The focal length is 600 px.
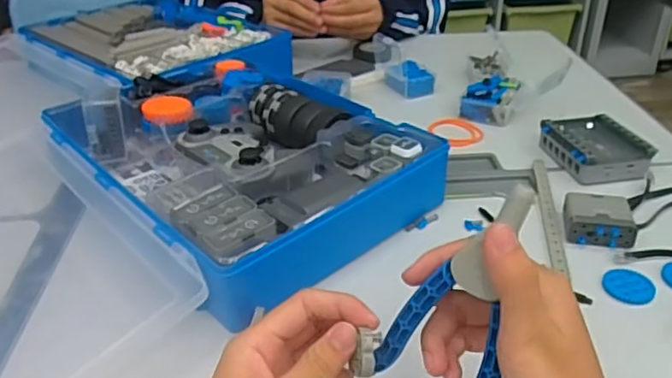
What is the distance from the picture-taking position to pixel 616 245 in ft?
1.724

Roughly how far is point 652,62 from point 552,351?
2.429 m

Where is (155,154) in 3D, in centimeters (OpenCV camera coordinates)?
(-20.7, -4.0, 68.4)

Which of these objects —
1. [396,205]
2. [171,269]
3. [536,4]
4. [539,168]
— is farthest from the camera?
[536,4]

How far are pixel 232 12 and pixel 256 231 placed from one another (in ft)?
2.048

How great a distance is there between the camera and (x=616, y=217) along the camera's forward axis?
53.1 centimetres

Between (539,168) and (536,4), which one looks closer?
(539,168)

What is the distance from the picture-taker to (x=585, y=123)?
2.233 ft

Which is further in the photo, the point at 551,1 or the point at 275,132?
the point at 551,1

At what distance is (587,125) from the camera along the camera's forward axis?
680 millimetres

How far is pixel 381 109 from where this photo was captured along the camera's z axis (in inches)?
32.56

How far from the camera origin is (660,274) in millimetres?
494

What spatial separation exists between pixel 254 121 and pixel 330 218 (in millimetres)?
234

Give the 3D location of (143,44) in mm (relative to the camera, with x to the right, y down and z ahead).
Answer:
(-273, -205, 845)

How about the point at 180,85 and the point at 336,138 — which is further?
the point at 180,85

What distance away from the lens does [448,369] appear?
0.320 meters

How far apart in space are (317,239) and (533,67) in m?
0.489

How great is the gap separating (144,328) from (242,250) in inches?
3.42

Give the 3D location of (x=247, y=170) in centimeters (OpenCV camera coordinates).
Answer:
(-8.2, -1.7, 55.2)

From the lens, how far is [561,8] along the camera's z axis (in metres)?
2.217

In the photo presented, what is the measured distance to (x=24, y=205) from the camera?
0.662 metres

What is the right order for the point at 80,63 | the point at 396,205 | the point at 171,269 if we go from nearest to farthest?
the point at 171,269, the point at 396,205, the point at 80,63

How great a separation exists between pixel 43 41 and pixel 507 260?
2.635 ft
